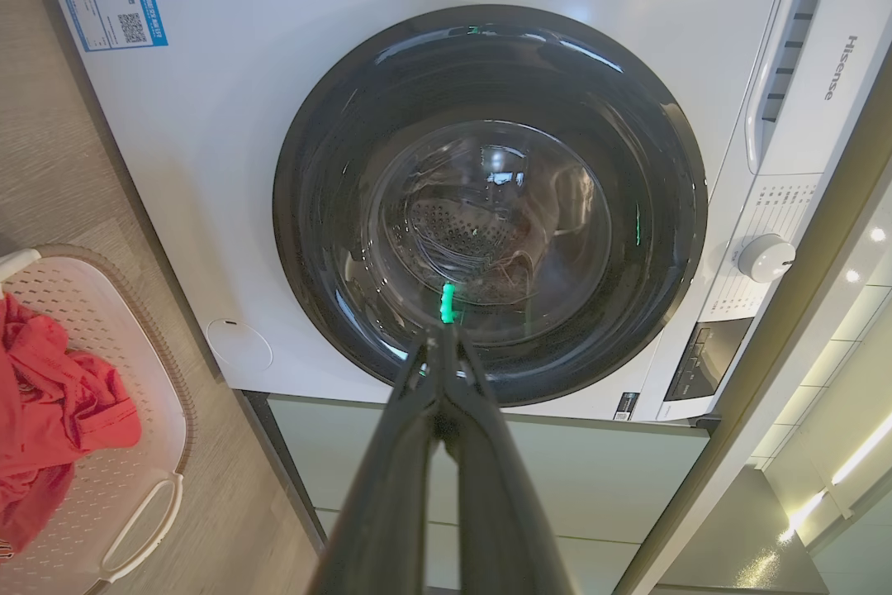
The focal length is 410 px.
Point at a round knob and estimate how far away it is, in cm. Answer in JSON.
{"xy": [765, 257], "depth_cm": 42.3}
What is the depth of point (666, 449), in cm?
65.4
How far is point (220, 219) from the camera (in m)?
0.516
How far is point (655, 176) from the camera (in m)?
0.381
